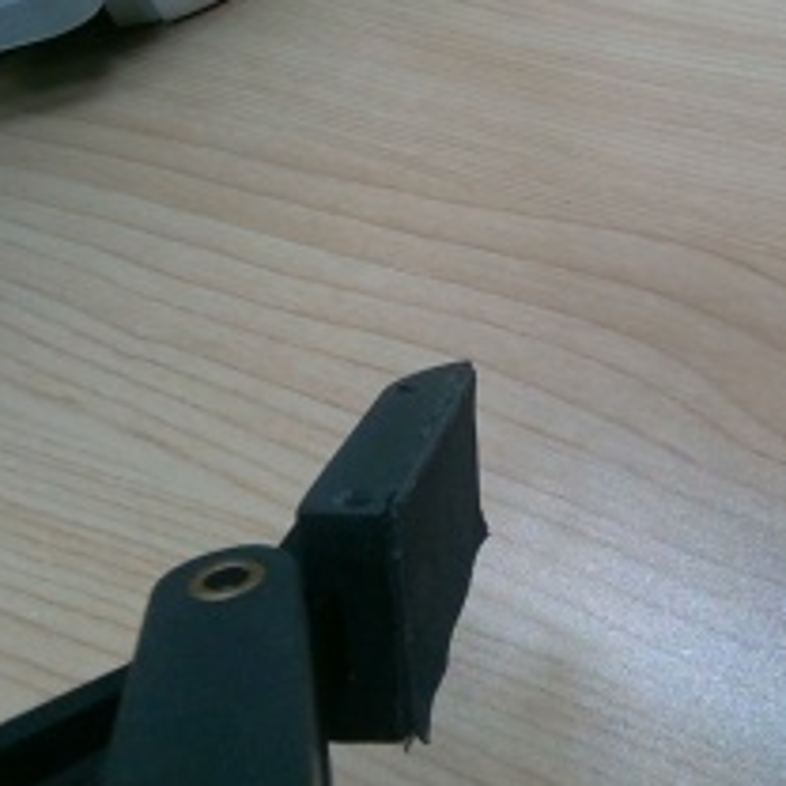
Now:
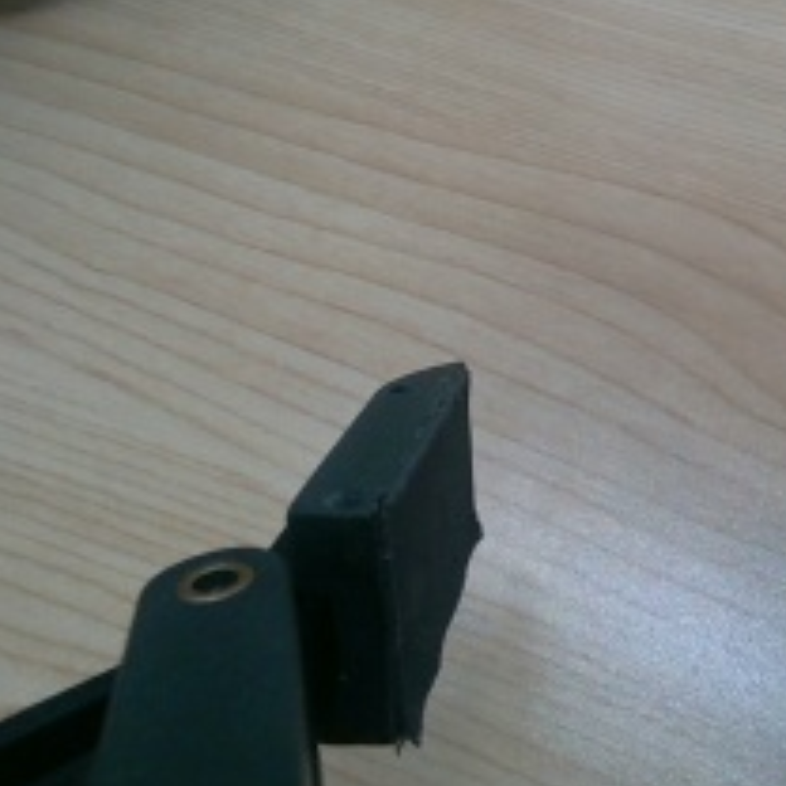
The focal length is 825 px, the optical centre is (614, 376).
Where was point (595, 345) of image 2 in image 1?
[599, 388]
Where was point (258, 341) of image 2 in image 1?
[286, 398]
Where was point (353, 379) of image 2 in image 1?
hidden
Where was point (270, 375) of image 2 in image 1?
[296, 430]
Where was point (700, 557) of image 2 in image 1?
[702, 590]
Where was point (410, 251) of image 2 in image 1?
[425, 305]
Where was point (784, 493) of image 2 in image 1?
[783, 524]
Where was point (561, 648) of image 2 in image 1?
[568, 682]
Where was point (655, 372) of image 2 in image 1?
[657, 411]
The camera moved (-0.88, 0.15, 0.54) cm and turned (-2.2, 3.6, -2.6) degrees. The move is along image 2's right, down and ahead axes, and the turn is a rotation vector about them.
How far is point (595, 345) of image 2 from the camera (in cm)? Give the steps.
Match in image 1: (599, 388)
Lens distortion: small
Without the rotation = (599, 388) rotated by (2.2, -3.6, 2.6) degrees = (547, 354)
Disparity in x = 547 - 595 = -48 px
Pixels from centre = 547 - 614 = -67 px
Depth = (focal length * move right - pixels from centre * move ahead) / disparity = (825 * (-0.88) - (-67) * 0.54) / (-48) = (-726 - (-36.18)) / (-48) = -689.82 / (-48) = 14.4 cm
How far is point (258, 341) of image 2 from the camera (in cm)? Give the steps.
Match in image 1: (286, 398)
Lens distortion: small
Without the rotation = (286, 398) rotated by (2.2, -3.6, 2.6) degrees = (224, 350)
Disparity in x = 224 - 258 = -34 px
Pixels from centre = 224 - 614 = -390 px
Depth = (focal length * move right - pixels from centre * move ahead) / disparity = (825 * (-0.88) - (-390) * 0.54) / (-34) = (-726 - (-210.6)) / (-34) = -515.4 / (-34) = 15.2 cm
